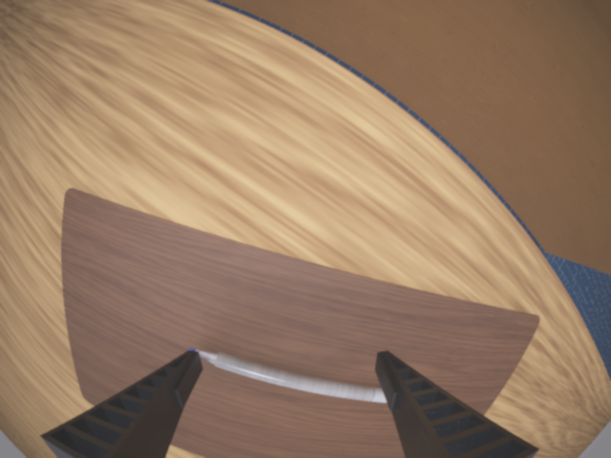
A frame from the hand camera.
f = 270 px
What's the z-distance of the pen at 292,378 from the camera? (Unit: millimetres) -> Looks like 135 mm.
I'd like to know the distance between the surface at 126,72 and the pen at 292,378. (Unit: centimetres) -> Approximately 20.8 cm.
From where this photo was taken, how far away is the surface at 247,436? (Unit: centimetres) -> Its depth is about 15.3 cm.
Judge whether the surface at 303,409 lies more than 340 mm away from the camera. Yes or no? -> No
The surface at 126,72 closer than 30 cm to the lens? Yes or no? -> Yes
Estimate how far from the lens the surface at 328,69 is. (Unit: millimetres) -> Approximately 118 mm.
